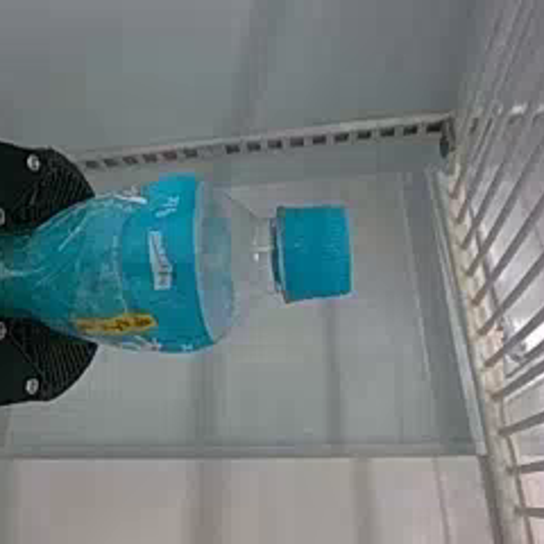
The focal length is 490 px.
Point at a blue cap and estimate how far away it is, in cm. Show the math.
Position in the image: (311, 227)
Edge pixels: (278, 254), (349, 250)
Apparent size = sqrt((349 - 278)^2 + (254 - 250)^2) = 71 px
Physical size ≈ 1.7 cm
Depth = focal length * physical size / apparent size = 490 * 1.7 / 71 = 11.7 cm
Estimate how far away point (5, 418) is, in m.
0.300
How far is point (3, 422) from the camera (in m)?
0.298
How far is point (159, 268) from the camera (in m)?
0.112
